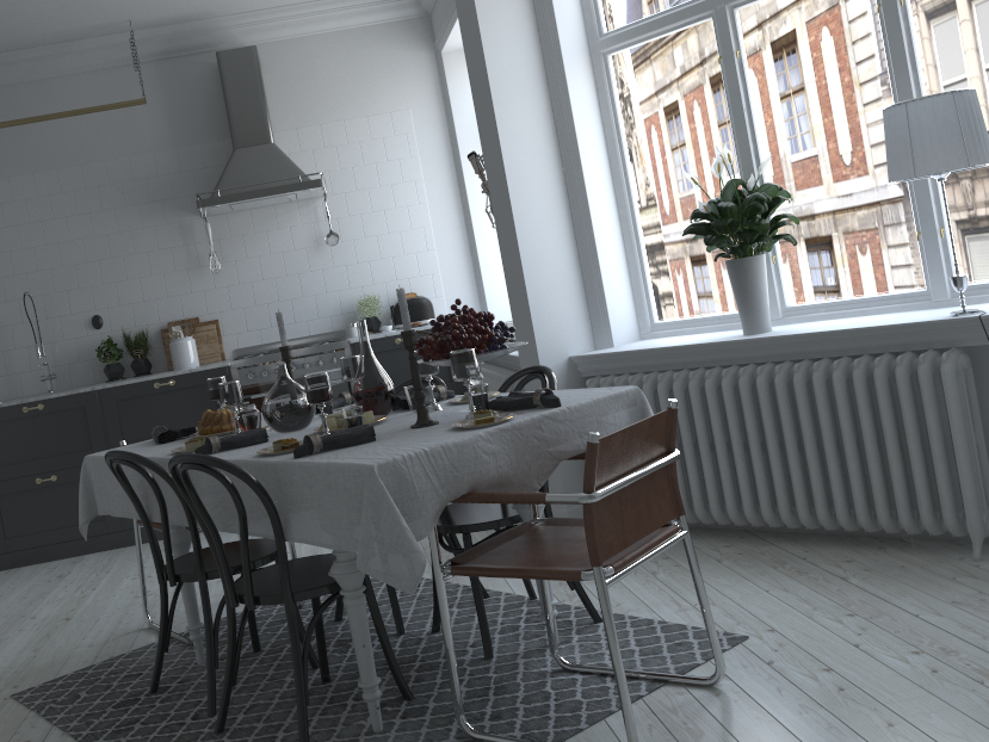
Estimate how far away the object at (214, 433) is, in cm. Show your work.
Edges: (196, 432), (242, 432)
Actual span: about 17.8 cm
Apparent span = 242 - 196 = 46 px
Focal length: about 1060 px
Depth = focal length * actual span / apparent span = 1060 * 17.8 / 46 = 410.2 cm
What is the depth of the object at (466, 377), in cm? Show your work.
Edges: (455, 350), (471, 420)
Actual span: about 22.0 cm
Apparent span = sqrt((471 - 455)^2 + (420 - 350)^2) = 72 px
Depth = focal length * actual span / apparent span = 1060 * 22.0 / 72 = 323.9 cm
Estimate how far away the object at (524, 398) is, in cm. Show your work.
Edges: (488, 404), (559, 398)
Actual span: about 22.0 cm
Apparent span = sqrt((559 - 488)^2 + (404 - 398)^2) = 71 px
Depth = focal length * actual span / apparent span = 1060 * 22.0 / 71 = 328.5 cm
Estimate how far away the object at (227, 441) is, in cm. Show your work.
Edges: (195, 450), (268, 435)
Actual span: about 25.1 cm
Apparent span = sqrt((268 - 195)^2 + (450 - 435)^2) = 75 px
Depth = focal length * actual span / apparent span = 1060 * 25.1 / 75 = 354.7 cm
